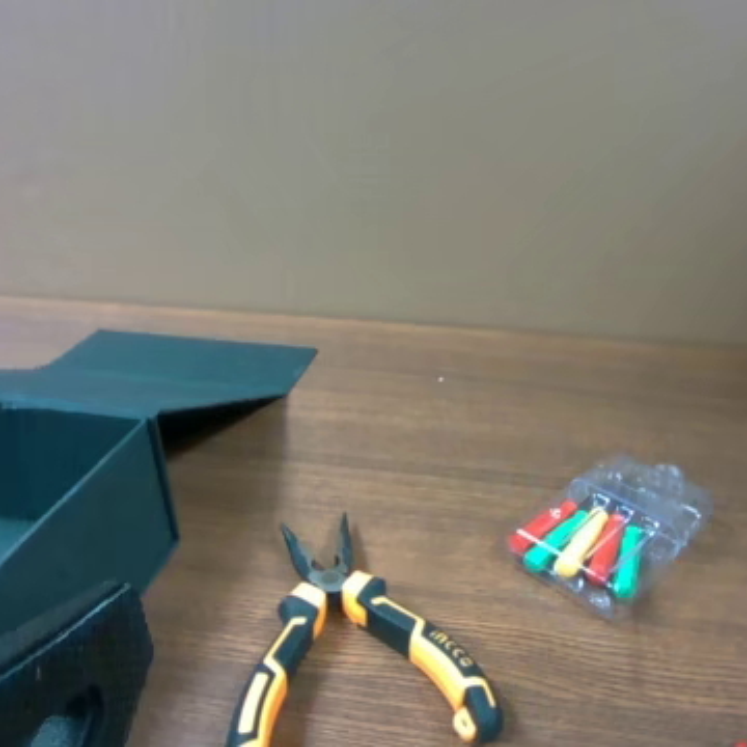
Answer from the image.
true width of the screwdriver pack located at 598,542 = 73 millimetres
